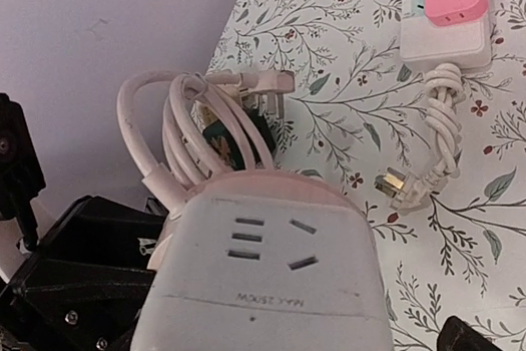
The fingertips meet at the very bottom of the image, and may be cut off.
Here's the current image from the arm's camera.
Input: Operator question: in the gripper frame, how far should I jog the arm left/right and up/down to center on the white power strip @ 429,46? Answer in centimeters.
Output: Right 11.4 cm / up 7.1 cm.
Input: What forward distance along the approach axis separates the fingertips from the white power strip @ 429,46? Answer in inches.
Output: 8.4 in.
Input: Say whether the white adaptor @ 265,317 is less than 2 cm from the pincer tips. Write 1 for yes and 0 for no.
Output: 0
